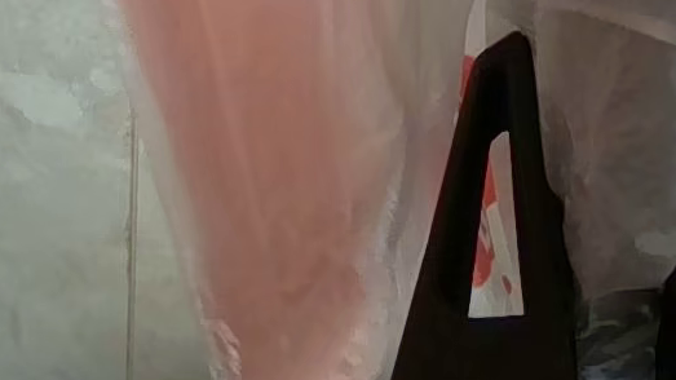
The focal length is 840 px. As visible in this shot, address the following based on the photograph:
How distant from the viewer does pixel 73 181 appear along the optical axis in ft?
1.633

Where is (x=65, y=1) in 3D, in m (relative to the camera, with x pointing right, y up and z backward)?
(-0.126, 0.090, -0.422)

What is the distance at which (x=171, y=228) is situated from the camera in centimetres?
51.2

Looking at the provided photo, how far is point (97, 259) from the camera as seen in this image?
53.7 centimetres

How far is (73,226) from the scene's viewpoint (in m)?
0.520

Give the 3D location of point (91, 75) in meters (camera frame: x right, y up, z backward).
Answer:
(-0.120, 0.059, -0.449)

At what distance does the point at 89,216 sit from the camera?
1.684 feet

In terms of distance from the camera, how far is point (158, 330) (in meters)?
0.576

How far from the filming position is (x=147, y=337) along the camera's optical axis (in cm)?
58.0

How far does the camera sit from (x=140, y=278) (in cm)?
54.5

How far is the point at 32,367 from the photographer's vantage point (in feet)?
1.987
